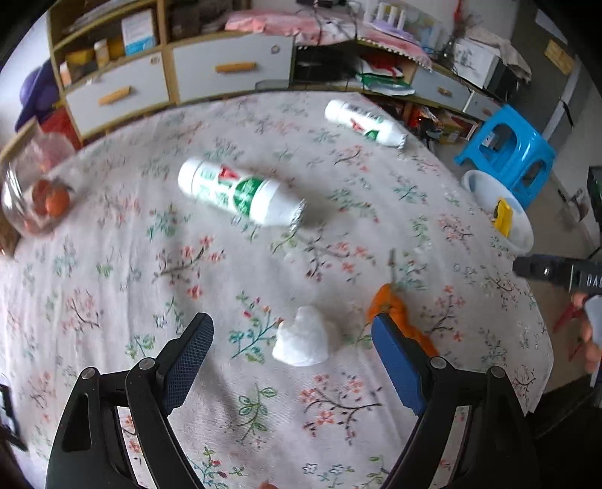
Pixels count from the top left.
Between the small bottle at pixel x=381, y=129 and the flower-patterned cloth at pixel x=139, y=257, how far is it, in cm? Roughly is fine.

30 centimeters

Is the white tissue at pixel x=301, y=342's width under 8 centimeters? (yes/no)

yes

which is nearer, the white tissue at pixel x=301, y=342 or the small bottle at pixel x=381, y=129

the white tissue

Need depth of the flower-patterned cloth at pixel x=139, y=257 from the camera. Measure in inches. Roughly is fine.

6 inches

